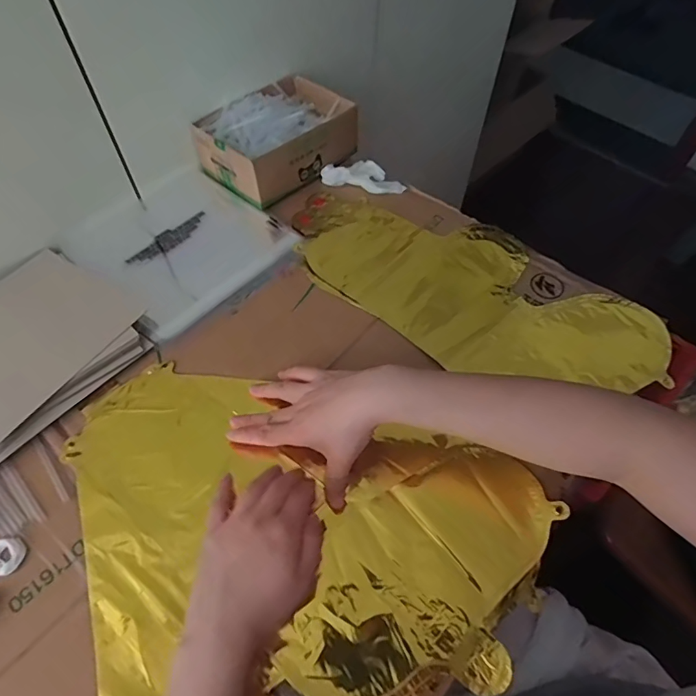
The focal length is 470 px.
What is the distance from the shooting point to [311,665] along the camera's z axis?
353 mm

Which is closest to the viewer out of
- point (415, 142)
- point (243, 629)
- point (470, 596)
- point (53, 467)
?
point (243, 629)

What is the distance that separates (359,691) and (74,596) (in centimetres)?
23.1

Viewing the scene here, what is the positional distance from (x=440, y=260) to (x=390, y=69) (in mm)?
777

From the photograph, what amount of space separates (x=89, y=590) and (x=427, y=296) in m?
0.443

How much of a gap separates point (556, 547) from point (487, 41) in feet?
3.445

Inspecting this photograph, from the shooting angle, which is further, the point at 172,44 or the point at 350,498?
the point at 172,44

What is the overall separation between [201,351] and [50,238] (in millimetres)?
300

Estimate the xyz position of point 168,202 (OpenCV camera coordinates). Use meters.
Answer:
(-0.243, -0.197, 0.644)

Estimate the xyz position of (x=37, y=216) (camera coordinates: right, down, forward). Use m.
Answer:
(-0.398, -0.168, 0.610)

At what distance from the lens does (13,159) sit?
577mm

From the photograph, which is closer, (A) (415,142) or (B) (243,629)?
(B) (243,629)

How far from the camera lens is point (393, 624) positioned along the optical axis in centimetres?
37.2

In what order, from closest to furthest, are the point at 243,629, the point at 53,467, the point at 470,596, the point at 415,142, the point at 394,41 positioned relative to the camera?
the point at 243,629
the point at 470,596
the point at 53,467
the point at 394,41
the point at 415,142

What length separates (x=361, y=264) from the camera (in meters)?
0.578

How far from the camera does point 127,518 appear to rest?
1.331 ft

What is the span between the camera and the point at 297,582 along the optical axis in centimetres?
34.5

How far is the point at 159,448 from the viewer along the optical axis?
43.8 cm

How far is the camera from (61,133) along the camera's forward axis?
1.911 feet

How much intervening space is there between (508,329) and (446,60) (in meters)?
0.843

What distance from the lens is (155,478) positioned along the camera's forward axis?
42.5 centimetres

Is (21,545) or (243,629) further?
(21,545)

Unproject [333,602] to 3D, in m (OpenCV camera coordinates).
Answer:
(-0.012, 0.202, 0.378)
